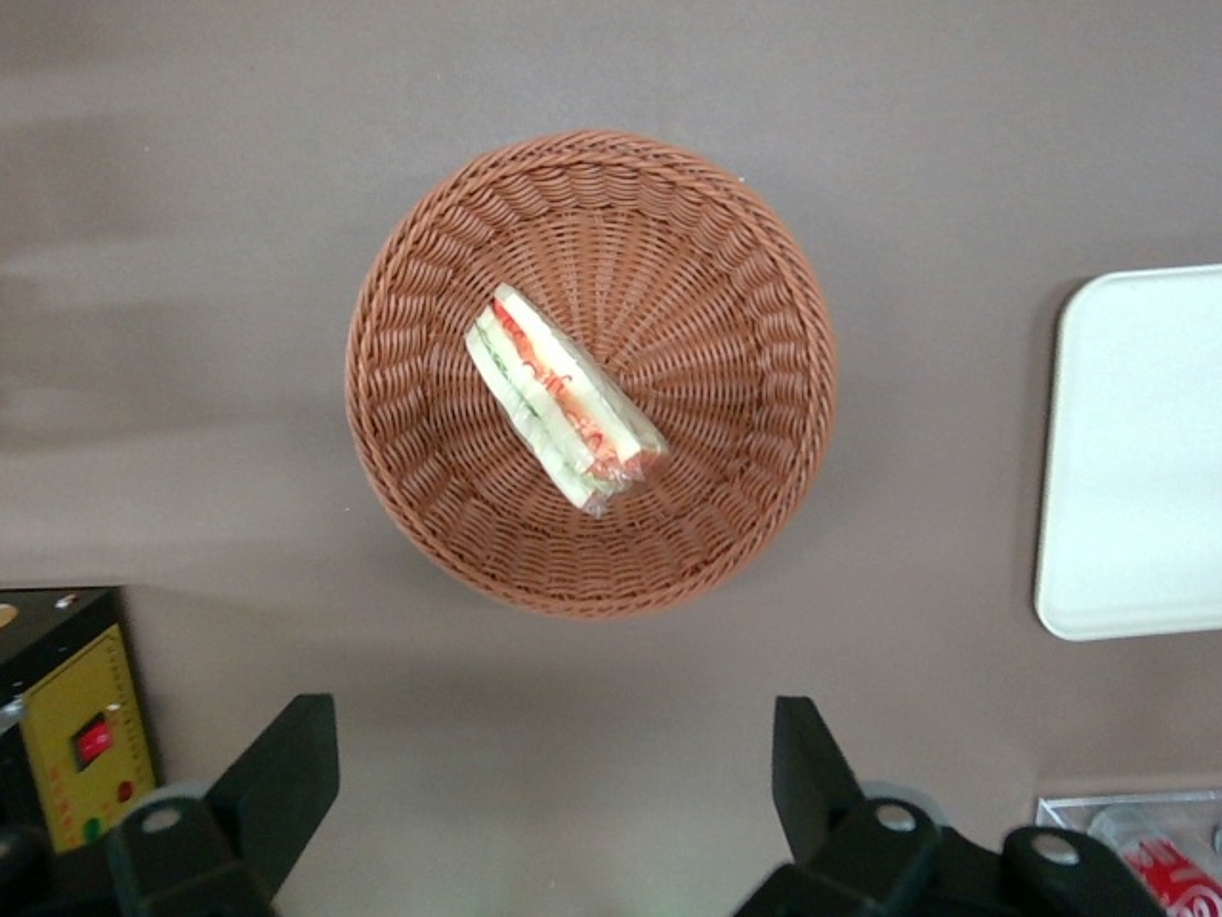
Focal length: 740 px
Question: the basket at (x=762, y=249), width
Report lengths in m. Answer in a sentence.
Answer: The width across the basket at (x=762, y=249) works out to 0.288 metres.

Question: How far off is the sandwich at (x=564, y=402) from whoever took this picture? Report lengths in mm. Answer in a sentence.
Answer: The sandwich at (x=564, y=402) appears at a camera distance of 398 millimetres.

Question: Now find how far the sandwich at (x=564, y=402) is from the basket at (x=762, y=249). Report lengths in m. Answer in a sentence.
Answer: In the real scene, the basket at (x=762, y=249) and the sandwich at (x=564, y=402) are separated by 0.146 metres, point to point.

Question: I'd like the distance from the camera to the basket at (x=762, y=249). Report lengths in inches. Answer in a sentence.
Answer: Along the camera's viewing axis, the basket at (x=762, y=249) is 16.7 inches out.

